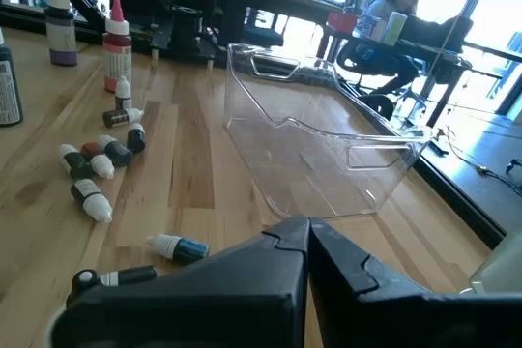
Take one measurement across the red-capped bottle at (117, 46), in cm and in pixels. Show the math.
Physical span ≈ 3.5 cm
Endpoints: (103, 46), (130, 46)
Span in pixels = 130 − 103 = 27 px
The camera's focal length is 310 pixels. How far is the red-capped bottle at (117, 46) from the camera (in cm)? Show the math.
Depth = focal length × physical span / span in pixels = 310 × 3.5 / 27 = 40.2 cm
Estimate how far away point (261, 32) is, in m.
2.946
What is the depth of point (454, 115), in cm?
390.3
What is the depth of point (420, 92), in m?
3.543
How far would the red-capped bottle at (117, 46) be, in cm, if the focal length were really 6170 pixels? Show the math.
Depth = focal length × physical span / span in pixels = 6170 × 3.5 / 27 = 799.8 cm
